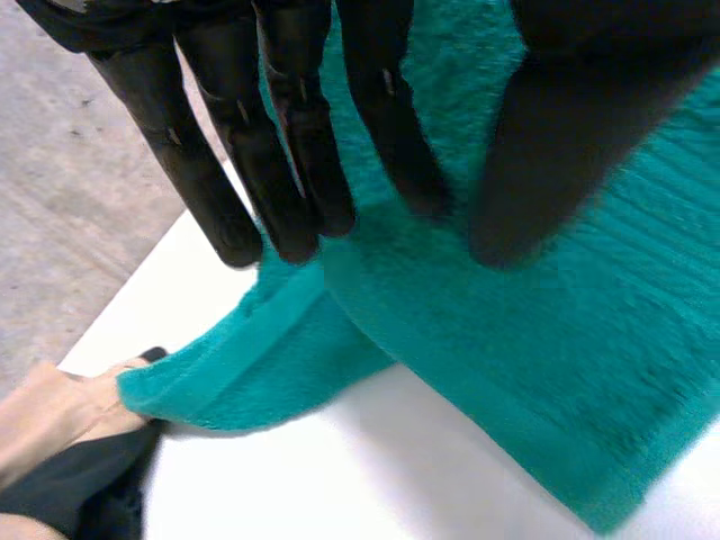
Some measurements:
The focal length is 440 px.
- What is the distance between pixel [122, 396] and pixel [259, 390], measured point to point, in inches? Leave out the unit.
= 3.9
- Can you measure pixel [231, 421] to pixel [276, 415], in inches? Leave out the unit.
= 1.0
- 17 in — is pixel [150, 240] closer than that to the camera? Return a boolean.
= false
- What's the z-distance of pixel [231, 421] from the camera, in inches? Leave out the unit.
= 9.2
